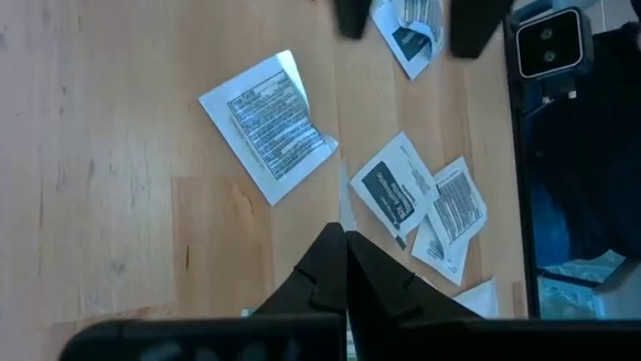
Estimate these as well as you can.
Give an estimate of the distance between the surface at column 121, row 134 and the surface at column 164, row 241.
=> 0.043 m
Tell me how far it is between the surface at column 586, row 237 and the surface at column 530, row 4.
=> 0.486 m
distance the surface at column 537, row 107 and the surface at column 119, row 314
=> 0.329 m
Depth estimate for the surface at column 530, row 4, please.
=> 0.323 m
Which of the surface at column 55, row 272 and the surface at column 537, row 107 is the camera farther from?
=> The surface at column 537, row 107
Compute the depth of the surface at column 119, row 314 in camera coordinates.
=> 0.125 m
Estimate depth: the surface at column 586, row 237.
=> 0.627 m
